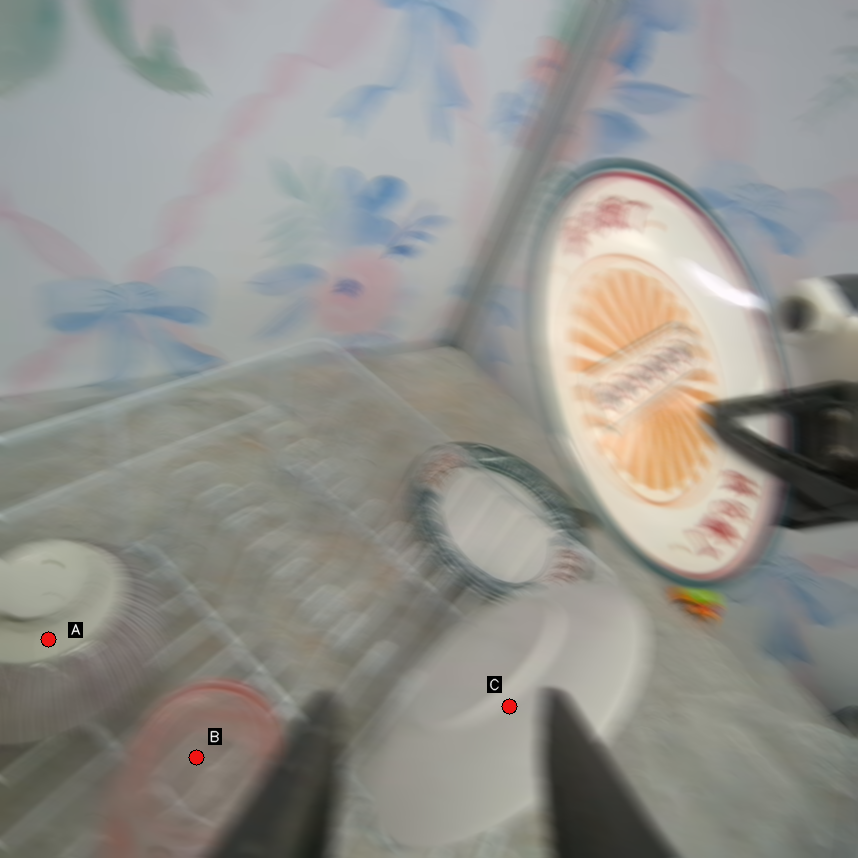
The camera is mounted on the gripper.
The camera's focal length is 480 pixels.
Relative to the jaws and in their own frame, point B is 103 mm to the left, 118 mm down and 67 mm forward.
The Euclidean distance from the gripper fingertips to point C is 176 mm.
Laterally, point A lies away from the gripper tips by 198 mm to the left.
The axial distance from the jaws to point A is 118 mm.
